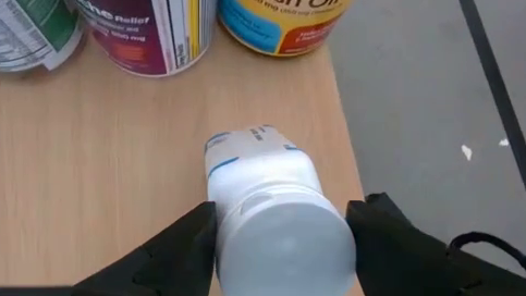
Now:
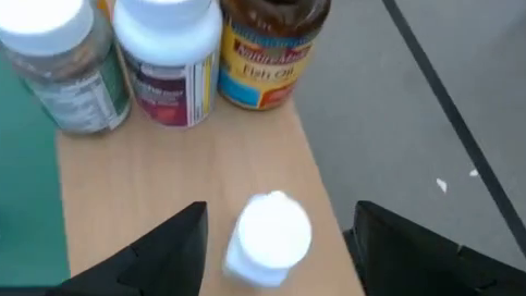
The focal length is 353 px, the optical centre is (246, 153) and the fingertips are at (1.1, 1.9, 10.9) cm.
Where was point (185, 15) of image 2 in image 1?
out of view
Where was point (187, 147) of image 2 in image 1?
[166, 105]
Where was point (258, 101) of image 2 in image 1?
[277, 45]
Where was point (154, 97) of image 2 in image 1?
[103, 22]
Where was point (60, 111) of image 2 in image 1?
out of view
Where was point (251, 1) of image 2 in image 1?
out of view
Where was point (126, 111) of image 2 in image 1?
[73, 45]
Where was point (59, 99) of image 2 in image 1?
out of view
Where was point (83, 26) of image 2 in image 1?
out of view
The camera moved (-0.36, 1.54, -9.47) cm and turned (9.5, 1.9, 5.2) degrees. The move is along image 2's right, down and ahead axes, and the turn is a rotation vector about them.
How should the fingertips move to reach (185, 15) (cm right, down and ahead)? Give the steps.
In image 1: out of view, so can't triangulate
Estimated depth ≈ 18.9 cm
Right of the camera = (x − centre x) × depth ÷ focal length = (185 − 246) × 18.9 ÷ 353 = -3.3 cm
Down from the camera = (y − centre y) × depth ÷ focal length = (15 − 153) × 18.9 ÷ 353 = -7.4 cm
From the fingertips = (right, down, depth) − fingertips = (-3.3, -7.4, 18.9) − (1.1, 1.9, 10.9) = (-4.4, -9.3, 8.0) cm
Between the fingers? no
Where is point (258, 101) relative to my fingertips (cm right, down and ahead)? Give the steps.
In image 1: (277, 45)
Lens distortion: small
With the camera's turn undone = (277, 45) rotated by (-9.5, -1.9, -5.2) degrees = (257, 105)
Parallax in y = 105 − 101 = 4 px, too small to triangulate
Estimated depth ≈ 29.0 cm
Right of the camera = (x − centre x) × depth ÷ focal length = (258 − 246) × 29.0 ÷ 353 = 1.0 cm
Down from the camera = (y − centre y) × depth ÷ focal length = (101 − 153) × 29.0 ÷ 353 = -4.3 cm
From the fingertips = (right, down, depth) − fingertips = (1.0, -4.3, 29.0) − (1.1, 1.9, 10.9) = (-0.1, -6.2, 18.1) cm
Between the fingers? no
